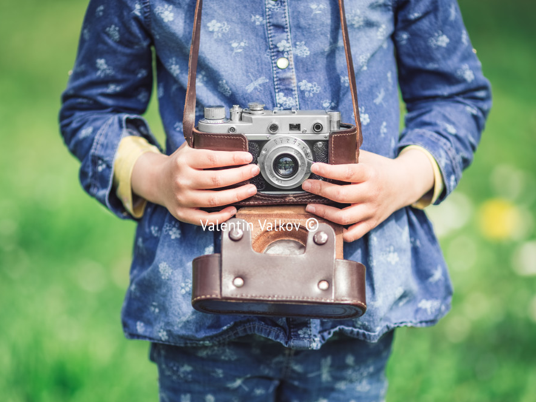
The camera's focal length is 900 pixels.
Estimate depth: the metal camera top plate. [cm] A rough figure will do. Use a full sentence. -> The distance between the camera and the metal camera top plate comes out to 81cm.
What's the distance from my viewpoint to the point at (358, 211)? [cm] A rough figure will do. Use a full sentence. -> The point at (358, 211) has a depth from the camera of 83cm.
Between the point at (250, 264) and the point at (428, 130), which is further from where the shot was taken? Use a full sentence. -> Comparing the point at (250, 264) and the point at (428, 130), the more distant object is the point at (428, 130).
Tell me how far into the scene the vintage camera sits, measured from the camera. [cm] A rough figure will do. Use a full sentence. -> Judging by eye, the vintage camera is 81cm from the camera.
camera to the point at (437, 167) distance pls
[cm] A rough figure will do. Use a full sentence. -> Seen from the camera, the point at (437, 167) lies at a depth of 91cm.
